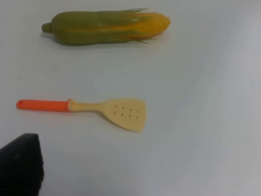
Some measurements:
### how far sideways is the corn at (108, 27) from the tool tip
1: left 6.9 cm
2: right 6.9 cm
1

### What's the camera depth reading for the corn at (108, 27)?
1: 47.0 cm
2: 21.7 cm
1

